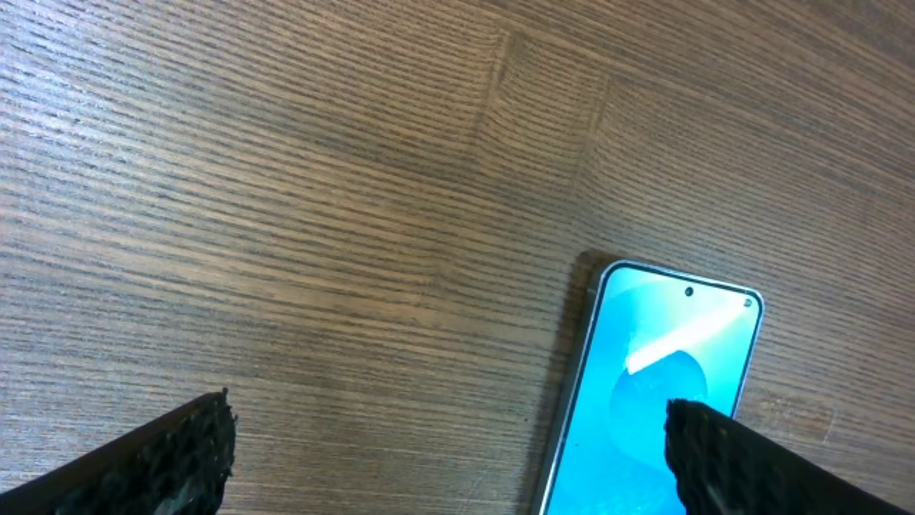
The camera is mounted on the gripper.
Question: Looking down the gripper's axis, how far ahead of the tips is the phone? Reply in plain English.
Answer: Around 2.4 inches to go.

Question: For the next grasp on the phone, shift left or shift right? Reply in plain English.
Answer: For the phone, it's right.

